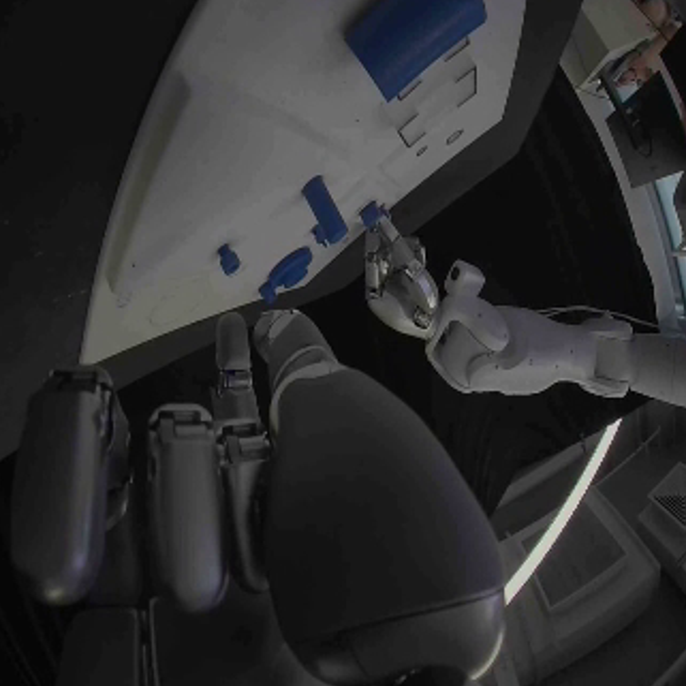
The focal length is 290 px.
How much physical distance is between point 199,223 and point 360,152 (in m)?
0.141

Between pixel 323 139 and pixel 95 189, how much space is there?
0.427ft

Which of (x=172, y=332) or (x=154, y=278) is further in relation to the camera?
(x=172, y=332)

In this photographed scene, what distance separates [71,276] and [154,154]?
0.085m

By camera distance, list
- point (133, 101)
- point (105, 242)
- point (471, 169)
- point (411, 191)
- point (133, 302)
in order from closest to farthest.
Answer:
point (133, 101) → point (105, 242) → point (133, 302) → point (411, 191) → point (471, 169)

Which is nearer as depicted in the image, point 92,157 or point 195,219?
point 92,157

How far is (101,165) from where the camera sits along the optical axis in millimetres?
87

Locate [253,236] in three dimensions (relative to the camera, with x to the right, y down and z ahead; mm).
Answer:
(-64, -64, 200)

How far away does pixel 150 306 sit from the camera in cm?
19.5

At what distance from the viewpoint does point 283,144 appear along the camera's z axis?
137 millimetres

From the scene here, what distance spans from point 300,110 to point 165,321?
0.192 m

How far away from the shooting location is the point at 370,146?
8.77 inches

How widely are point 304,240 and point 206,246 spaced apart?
0.155m

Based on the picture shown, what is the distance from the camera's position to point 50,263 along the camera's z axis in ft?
0.309

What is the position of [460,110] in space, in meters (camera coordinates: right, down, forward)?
(0.113, -0.174, 0.232)

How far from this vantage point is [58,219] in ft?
0.276

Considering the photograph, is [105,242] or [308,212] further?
[308,212]

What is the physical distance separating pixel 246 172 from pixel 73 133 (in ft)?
0.273

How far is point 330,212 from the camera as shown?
0.187 meters

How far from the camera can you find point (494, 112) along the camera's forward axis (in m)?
0.293

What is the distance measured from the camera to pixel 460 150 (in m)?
0.365

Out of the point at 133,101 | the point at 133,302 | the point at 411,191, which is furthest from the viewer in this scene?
the point at 411,191

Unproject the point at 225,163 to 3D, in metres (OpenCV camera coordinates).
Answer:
(-0.052, -0.069, 0.119)
